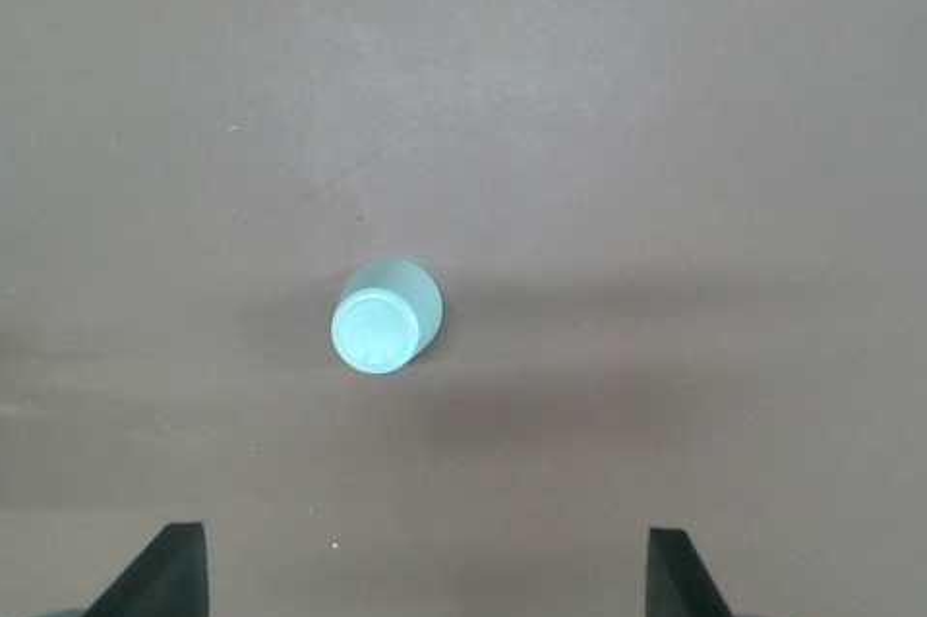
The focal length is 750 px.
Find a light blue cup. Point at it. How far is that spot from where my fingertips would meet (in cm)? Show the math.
Where the fingertips would meet: at (435, 546), depth ≈ 16.4 cm
Light blue cup: at (388, 318), depth ≈ 47.0 cm
Ahead = object depth - fingertip depth = 47.0 - 16.4 = 30.6 cm
Right of the fingertips ≈ -5.0 cm
Down from the fingertips ≈ -3.2 cm
Straight-line distance = √(ahead² + right² + down²) = √(30.6² + (-5.0)² + (-3.2)²) = 31.2 cm
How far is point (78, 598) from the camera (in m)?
0.60
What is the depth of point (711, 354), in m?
0.56
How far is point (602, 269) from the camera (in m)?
0.55
